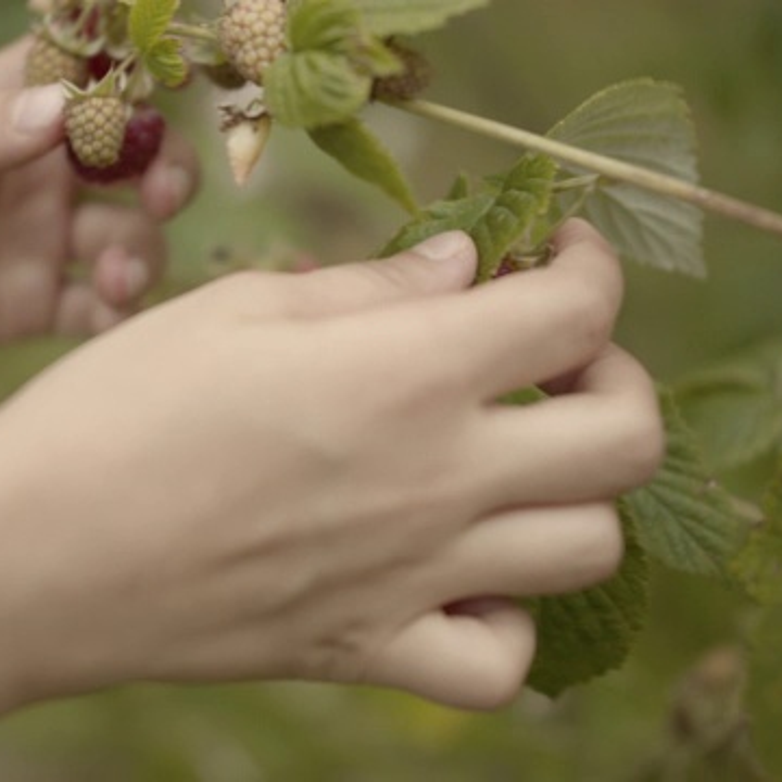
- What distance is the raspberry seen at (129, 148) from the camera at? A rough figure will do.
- The depth is 403 millimetres.
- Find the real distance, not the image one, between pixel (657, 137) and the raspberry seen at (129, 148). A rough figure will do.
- approx 101 millimetres
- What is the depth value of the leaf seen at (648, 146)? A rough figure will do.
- That's 369 millimetres.
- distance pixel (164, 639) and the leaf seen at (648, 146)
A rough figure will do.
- Just about 124 millimetres.
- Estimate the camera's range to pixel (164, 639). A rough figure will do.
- I'd estimate 326 millimetres.
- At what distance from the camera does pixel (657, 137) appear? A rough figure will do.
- About 368 millimetres.
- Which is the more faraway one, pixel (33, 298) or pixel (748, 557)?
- The more distant is pixel (33, 298).
